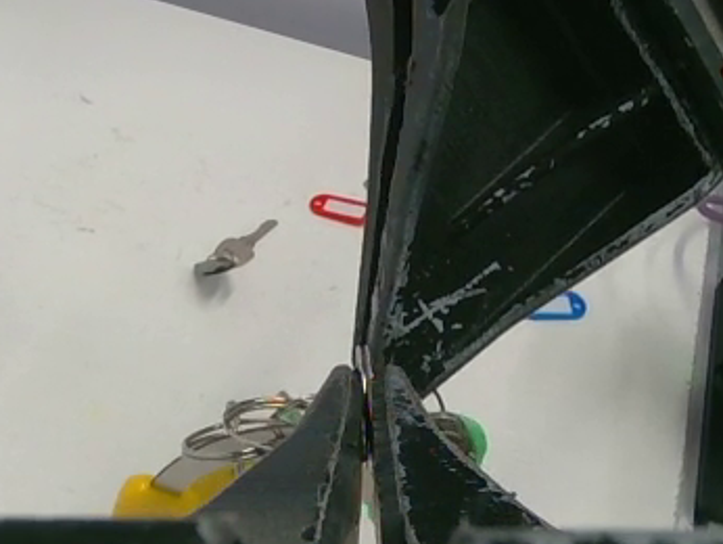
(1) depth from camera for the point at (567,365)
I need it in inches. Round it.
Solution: 21 in from the camera.
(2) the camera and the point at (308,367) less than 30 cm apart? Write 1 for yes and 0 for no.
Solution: 0
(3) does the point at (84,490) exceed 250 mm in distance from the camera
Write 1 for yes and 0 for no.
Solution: 1
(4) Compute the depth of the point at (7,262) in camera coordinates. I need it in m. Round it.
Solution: Roughly 0.54 m from the viewpoint.
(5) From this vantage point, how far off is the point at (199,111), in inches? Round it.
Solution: I'd estimate 26 in.
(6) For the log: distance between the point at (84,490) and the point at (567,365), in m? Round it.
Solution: About 0.30 m.
